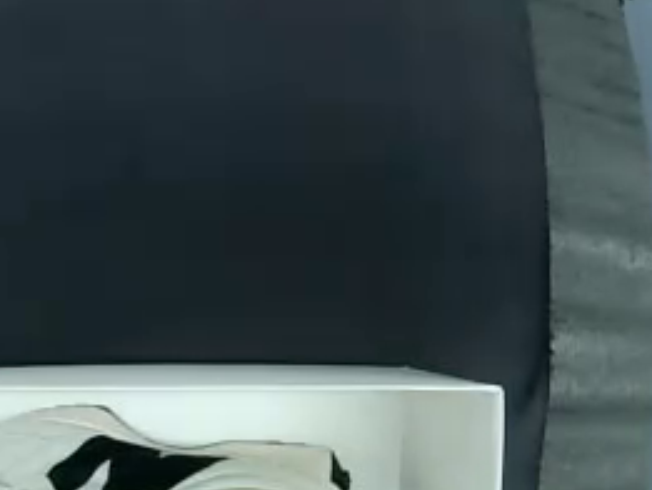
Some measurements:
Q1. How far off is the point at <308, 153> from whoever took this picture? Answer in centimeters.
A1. Approx. 36.8 centimeters

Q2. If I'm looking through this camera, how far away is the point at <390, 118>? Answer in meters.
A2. Approx. 0.383 meters

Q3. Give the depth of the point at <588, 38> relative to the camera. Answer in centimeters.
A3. Approx. 43.6 centimeters

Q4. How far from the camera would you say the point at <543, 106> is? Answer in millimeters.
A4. Approx. 409 millimeters

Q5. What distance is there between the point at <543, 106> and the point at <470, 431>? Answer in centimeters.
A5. Approx. 29.5 centimeters

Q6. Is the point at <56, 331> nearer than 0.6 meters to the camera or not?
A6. Yes

